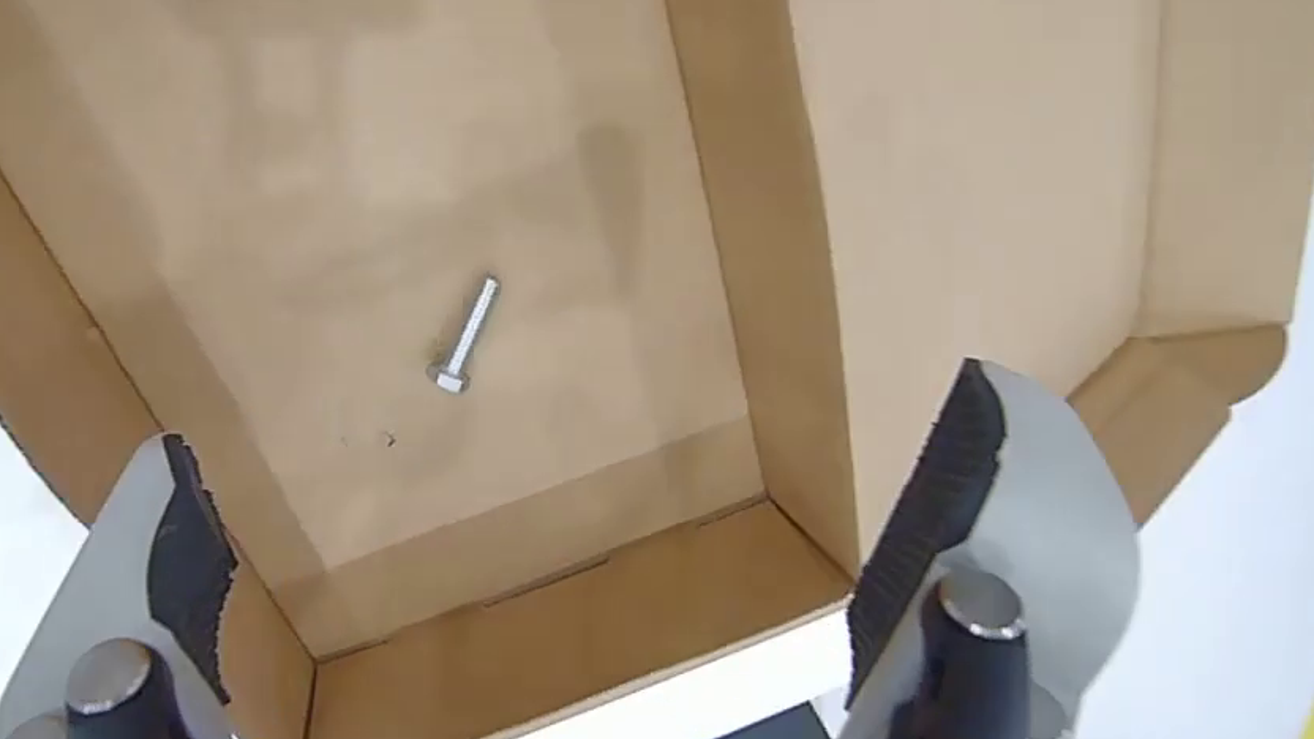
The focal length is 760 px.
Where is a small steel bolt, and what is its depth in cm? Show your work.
Location: (446, 371)
Edge pixels: (440, 388), (494, 303)
Apparent size = √((494 − 440)² + (388 − 303)²) = 101 px
True size ≈ 3.4 cm
Distance from the camera = focal length × true size ÷ apparent size = 760 × 3.4 ÷ 101 = 25.6 cm
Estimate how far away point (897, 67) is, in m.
0.20
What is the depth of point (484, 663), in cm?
28.9
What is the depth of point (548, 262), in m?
0.26
